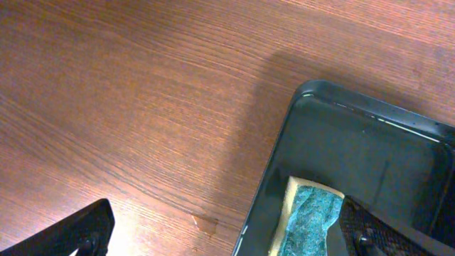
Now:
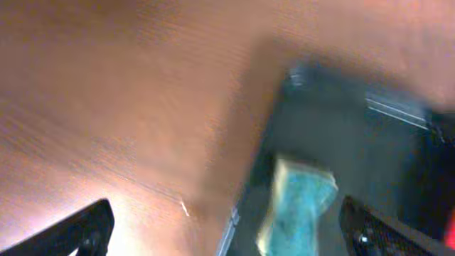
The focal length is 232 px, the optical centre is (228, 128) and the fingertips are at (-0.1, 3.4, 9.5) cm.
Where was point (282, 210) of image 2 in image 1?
[293, 229]
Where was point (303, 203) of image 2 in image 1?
[315, 223]
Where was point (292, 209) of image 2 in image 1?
[303, 228]
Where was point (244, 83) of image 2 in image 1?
[256, 99]
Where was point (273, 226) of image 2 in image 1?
[284, 246]
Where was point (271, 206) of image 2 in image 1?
[282, 225]
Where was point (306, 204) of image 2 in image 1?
[317, 223]
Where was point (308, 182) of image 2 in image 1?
[320, 200]
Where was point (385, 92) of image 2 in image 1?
[397, 111]
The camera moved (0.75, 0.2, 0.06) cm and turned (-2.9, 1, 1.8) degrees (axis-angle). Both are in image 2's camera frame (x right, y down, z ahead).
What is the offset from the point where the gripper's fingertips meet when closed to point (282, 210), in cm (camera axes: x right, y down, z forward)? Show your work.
Match in image 1: (293, 229)
Lens distortion: small
Without the rotation = (293, 229) rotated by (2.9, -1, -1.8) degrees = (290, 213)
Shift in x = 290 − 282 = 8 px, too small to triangulate
Depth by eye ≈ 22.6 cm
Right of the camera = (x − centre x) × depth / focal length = (282 − 228) × 22.6 / 232 = 5.3 cm
Down from the camera = (y − centre y) × depth / focal length = (210 − 128) × 22.6 / 232 = 8.0 cm
From the fingertips = (right, down, depth) − fingertips = (5.3, 8.0, 22.6) − (-0.1, 3.4, 9.5) = (5.4, 4.6, 13.1) cm
Between the fingers? no
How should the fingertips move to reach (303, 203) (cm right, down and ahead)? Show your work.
Match in image 1: (315, 223)
Lens distortion: small
Without the rotation = (315, 223) rotated by (2.9, -1, -1.8) degrees = (312, 206)
Shift in x = 312 − 303 = 9 px, too small to triangulate
Depth by eye ≈ 22.1 cm
Right of the camera ≈ 7.3 cm
Down from the camera ≈ 7.2 cm
From the fingertips = (right, down, depth) − fingertips = (7.3, 7.2, 22.1) − (-0.1, 3.4, 9.5) = (7.4, 3.8, 12.6) cm
Between the fingers? no
